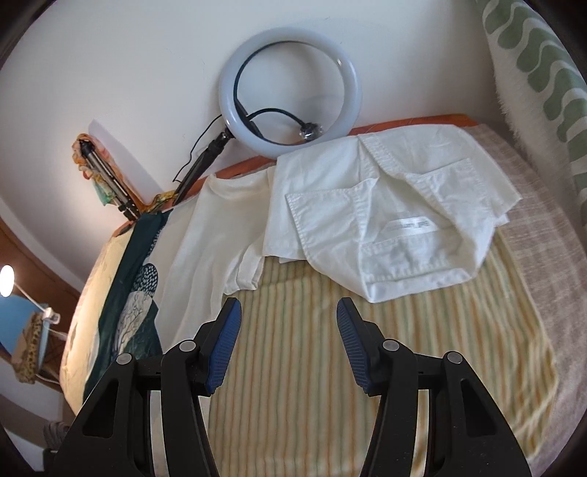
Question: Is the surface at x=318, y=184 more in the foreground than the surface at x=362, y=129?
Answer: yes

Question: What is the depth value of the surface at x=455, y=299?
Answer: roughly 146 millimetres

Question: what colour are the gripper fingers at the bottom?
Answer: The gripper fingers are black.

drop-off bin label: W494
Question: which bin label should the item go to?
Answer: Bin W494

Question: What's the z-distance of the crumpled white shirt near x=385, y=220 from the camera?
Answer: roughly 184 millimetres

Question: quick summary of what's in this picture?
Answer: A few garments are laid out on a striped cloth, with a ring-shaped fixture behind them and black gripper fingers in the foreground.

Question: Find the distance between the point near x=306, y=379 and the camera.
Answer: roughly 160 millimetres

